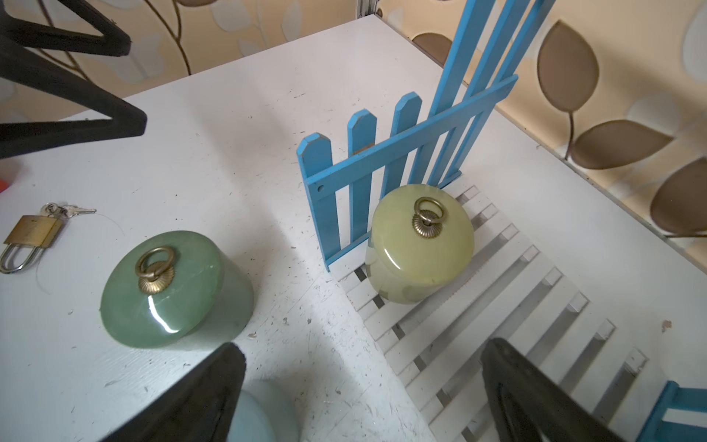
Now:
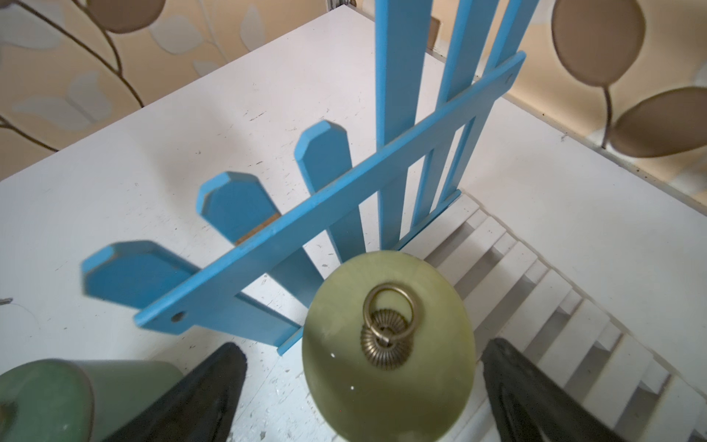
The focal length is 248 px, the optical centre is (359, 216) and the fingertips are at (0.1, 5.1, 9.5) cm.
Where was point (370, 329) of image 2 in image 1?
[418, 216]
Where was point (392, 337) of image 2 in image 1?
[432, 220]
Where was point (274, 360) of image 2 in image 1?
[317, 274]
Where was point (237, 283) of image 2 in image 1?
[343, 179]
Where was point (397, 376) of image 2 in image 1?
[432, 243]
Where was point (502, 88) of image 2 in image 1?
[501, 96]
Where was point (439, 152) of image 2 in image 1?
[457, 132]
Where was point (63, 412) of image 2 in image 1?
[209, 257]
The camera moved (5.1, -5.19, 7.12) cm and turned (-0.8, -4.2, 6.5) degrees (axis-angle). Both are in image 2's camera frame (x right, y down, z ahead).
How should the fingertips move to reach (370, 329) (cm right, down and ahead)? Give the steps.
In image 1: (418, 216)
Lens distortion: small
Without the rotation = (418, 216) rotated by (0.8, 4.2, -6.5) degrees = (437, 205)
Disparity in y = 205 − 329 = -124 px
Pixels from centre = 205 − 216 = -11 px
Depth = (focal length × move down − pixels from centre × move ahead) ÷ disparity = (248 × (-5.19) − (-11) × 7.12) ÷ (-124) = (-1287.12 − (-78.32)) ÷ (-124) = -1208.8 ÷ (-124) = 9.7 cm
Right of the camera ≈ 0.4 cm
Down from the camera ≈ 4.2 cm
Offset = (right, down, depth) − fingertips = (0.4, 4.2, 9.7) − (0.1, 5.1, 9.5) = (0.3, -0.9, 0.2) cm
Between the fingers? maybe
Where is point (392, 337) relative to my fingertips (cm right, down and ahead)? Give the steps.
In image 1: (432, 220)
Lens distortion: small
Without the rotation = (432, 220) rotated by (0.8, 4.2, -6.5) degrees = (452, 207)
Disparity in y = 207 − 337 = -130 px
Pixels from centre = 207 − 216 = -9 px
Depth = (focal length × move down − pixels from centre × move ahead) ÷ disparity = (248 × (-5.19) − (-9) × 7.12) ÷ (-130) = (-1287.12 − (-64.08)) ÷ (-130) = -1223.04 ÷ (-130) = 9.4 cm
Right of the camera ≈ 1.3 cm
Down from the camera ≈ 4.3 cm
Offset = (right, down, depth) − fingertips = (1.3, 4.3, 9.4) − (0.1, 5.1, 9.5) = (1.2, -0.8, -0.1) cm
Between the fingers? yes
